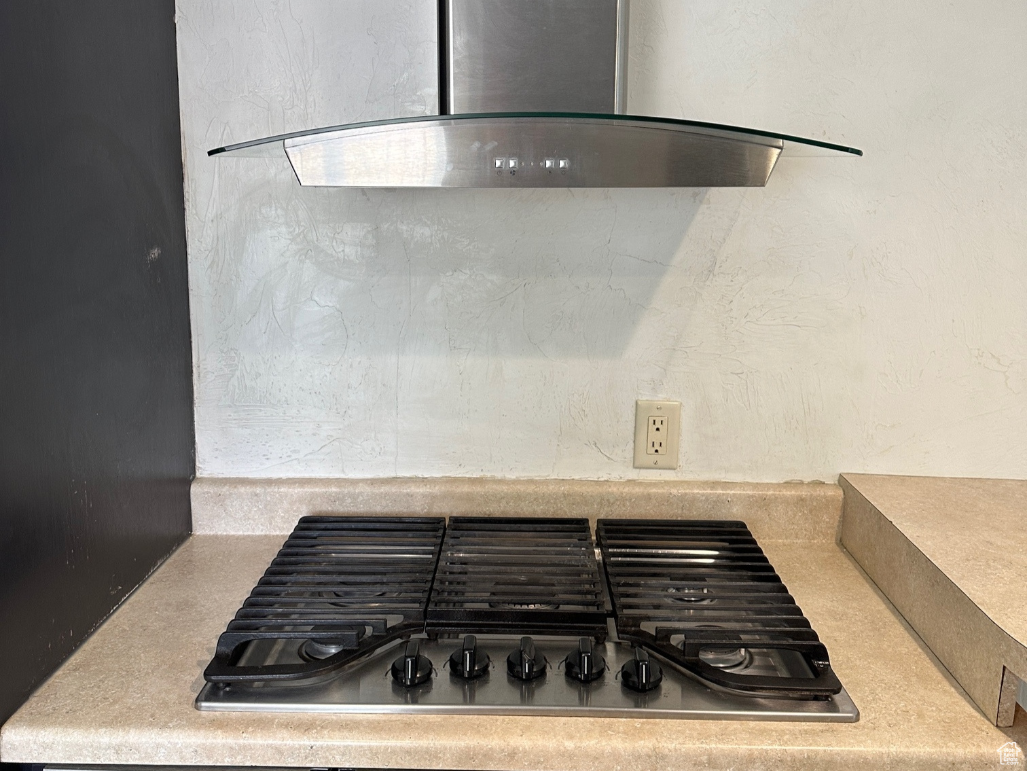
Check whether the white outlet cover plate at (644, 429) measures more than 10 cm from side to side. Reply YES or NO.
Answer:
NO
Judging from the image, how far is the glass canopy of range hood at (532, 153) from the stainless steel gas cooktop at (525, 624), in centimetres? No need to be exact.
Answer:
66 cm
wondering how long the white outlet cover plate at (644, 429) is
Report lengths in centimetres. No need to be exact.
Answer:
12 cm
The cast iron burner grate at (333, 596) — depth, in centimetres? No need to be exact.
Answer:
198 cm
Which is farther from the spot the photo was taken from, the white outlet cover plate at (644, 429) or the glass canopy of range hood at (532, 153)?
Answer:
The white outlet cover plate
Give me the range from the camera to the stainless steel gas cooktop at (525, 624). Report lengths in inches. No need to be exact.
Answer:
72 in
